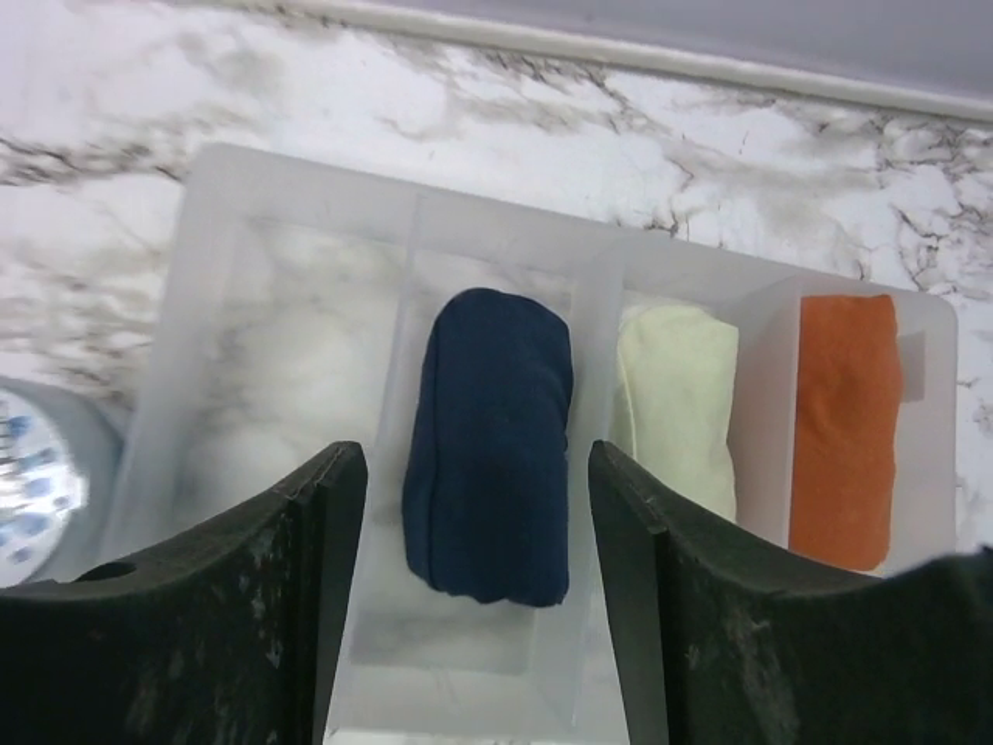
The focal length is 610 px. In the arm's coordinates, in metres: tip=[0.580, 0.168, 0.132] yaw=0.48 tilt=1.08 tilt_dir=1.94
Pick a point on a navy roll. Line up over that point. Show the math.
Navy roll: at (484, 485)
Where the gripper would land: (453, 469)
Gap right in the picture ≈ 0.010 m
Gap up in the picture ≈ -0.005 m
Picture right, in the arm's axes = (cos(yaw), sin(yaw)) = (cos(0.48), sin(0.48)) = (0.887, 0.462)
Picture up, in the arm's axes = (-sin(yaw), cos(yaw)) = (-0.462, 0.887)
Move = gap right × picture right + gap up × picture up = 0.010 × (0.887, 0.462) + (-0.005) × (-0.462, 0.887) = (0.011, 0.000) m
Target = tip + move = (0.580, 0.168) + (0.011, 0.000) = (0.591, 0.168) m
Length of the move = √(0.011² + 0.000²) = 0.011 m
Lined up before moving (within 0.02 m)? 0.011 < 0.02, so yes
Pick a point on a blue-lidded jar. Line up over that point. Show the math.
Blue-lidded jar: at (59, 441)
Where the gripper would land: (453, 469)
Gap right in the picture ≈ -0.106 m
Gap up in the picture ≈ 0.006 m
Picture right, in the arm's axes = (cos(yaw), sin(yaw)) = (cos(0.48), sin(0.48)) = (0.887, 0.462)
Picture up, in the arm's axes = (-sin(yaw), cos(yaw)) = (-0.462, 0.887)
Move = gap right × picture right + gap up × picture up = -0.106 × (0.887, 0.462) + 0.006 × (-0.462, 0.887) = (-0.097, -0.044) m
Target = tip + move = (0.580, 0.168) + (-0.097, -0.044) = (0.483, 0.124) m
Length of the move = √((-0.097)² + (-0.044)²) = 0.107 m
Lined up before moving (within 0.02 m)? 0.107 ≥ 0.02, so no
